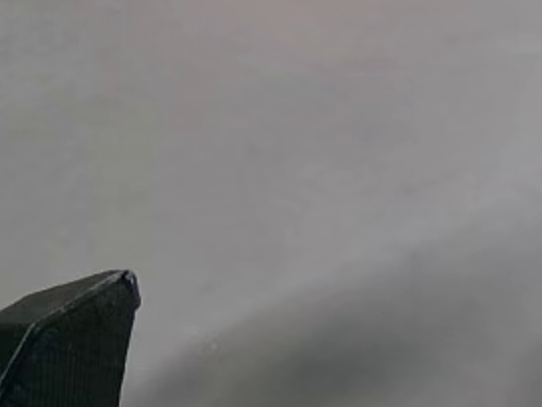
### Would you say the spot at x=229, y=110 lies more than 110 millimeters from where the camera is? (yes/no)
yes

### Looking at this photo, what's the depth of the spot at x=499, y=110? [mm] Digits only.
193

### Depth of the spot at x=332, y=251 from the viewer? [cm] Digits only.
16.8

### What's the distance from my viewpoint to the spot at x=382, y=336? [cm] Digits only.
15.7

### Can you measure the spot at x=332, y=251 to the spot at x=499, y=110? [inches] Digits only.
2.4

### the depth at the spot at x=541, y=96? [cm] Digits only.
19.7

